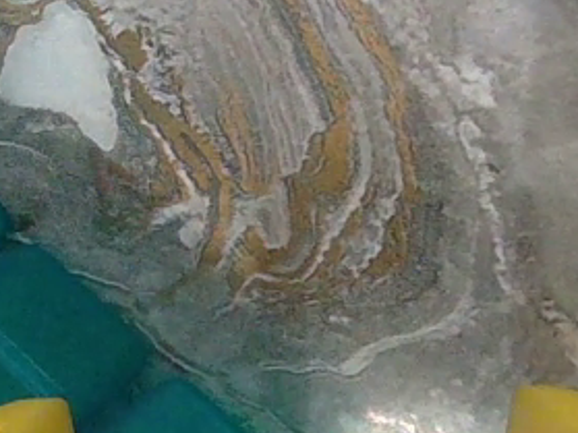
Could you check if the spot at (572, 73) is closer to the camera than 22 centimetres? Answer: Yes
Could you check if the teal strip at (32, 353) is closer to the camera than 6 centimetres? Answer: No
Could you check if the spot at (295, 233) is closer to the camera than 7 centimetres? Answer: No
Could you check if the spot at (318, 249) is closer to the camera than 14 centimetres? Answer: Yes
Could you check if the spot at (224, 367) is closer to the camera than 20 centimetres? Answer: Yes
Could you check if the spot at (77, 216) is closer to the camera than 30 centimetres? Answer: Yes
